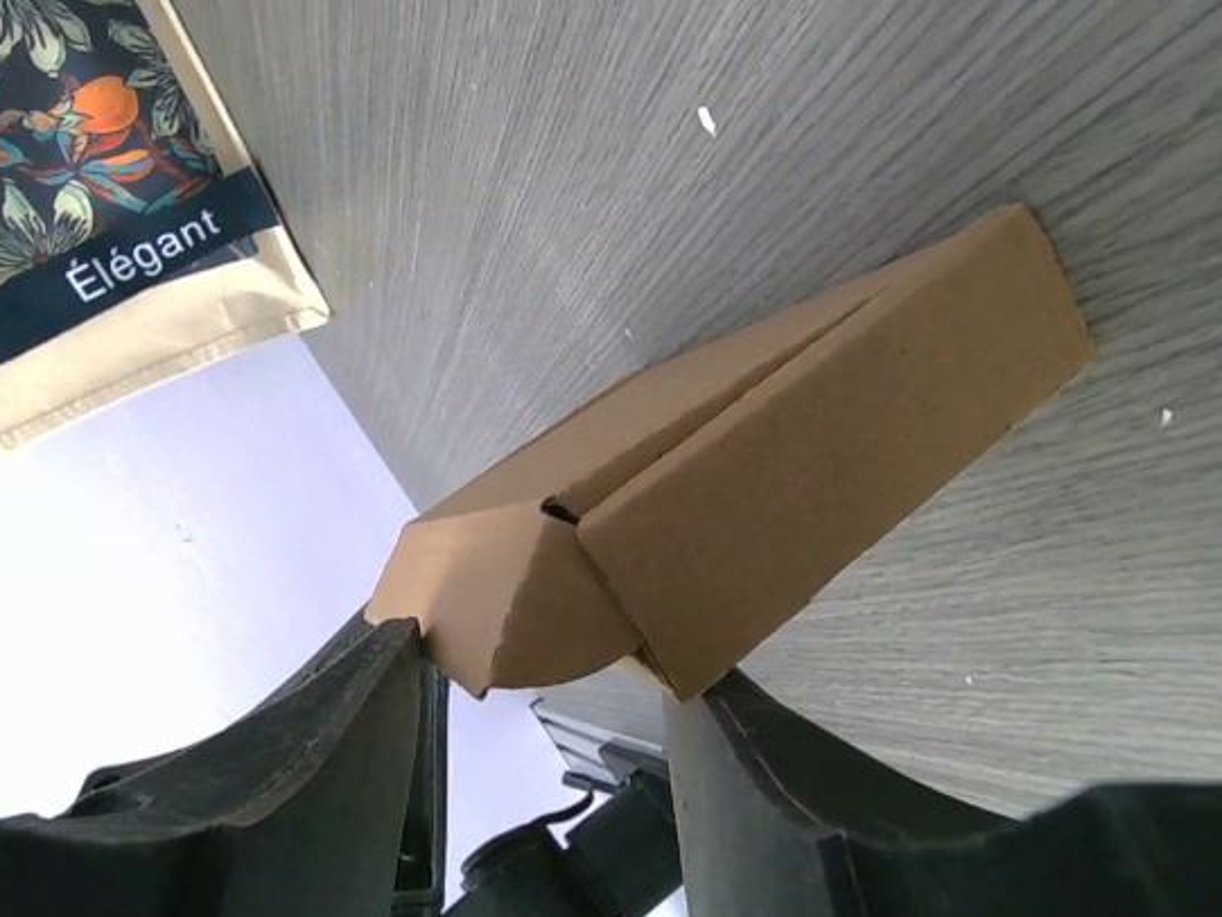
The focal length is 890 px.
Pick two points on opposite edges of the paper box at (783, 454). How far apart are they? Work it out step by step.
Actual span ~ 10.4 cm
Opposite edges: (451, 676), (1060, 270)
Span in the image = sqrt((1060 - 451)**2 + (676 - 270)**2) = 732 px
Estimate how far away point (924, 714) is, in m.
0.228
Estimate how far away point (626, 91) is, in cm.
18.5
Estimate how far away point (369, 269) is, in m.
0.429
